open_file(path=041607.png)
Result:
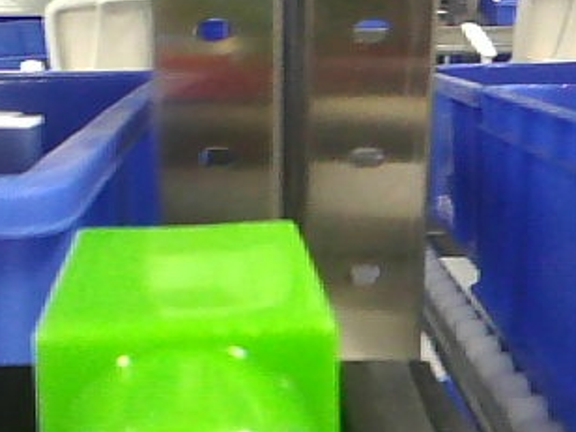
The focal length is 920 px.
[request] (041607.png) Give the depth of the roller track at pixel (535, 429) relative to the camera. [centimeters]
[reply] 51.0 centimeters
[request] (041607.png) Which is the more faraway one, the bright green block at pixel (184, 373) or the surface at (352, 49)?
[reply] the surface at (352, 49)
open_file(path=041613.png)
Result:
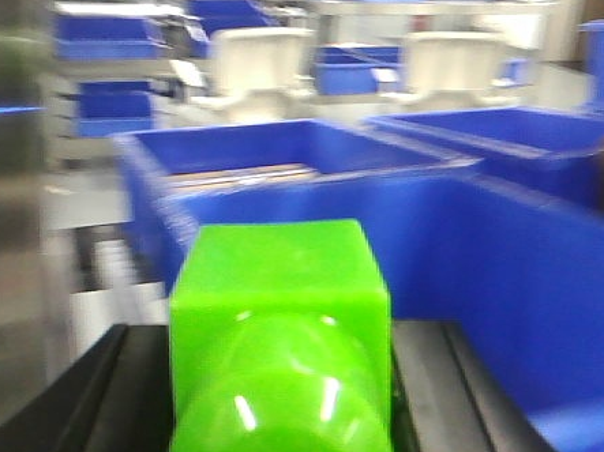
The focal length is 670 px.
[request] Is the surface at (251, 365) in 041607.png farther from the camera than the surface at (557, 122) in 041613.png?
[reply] no
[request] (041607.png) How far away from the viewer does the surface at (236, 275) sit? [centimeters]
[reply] 10.3 centimeters
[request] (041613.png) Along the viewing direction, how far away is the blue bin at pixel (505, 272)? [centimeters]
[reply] 64.5 centimeters
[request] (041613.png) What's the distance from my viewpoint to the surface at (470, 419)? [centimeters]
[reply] 8.8 centimeters
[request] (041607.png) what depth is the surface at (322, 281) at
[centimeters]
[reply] 36.0 centimeters
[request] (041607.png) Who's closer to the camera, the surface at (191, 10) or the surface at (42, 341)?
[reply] the surface at (42, 341)
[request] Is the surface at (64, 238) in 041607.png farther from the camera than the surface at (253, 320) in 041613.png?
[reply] yes
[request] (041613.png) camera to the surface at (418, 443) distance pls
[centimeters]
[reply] 8.5 centimeters
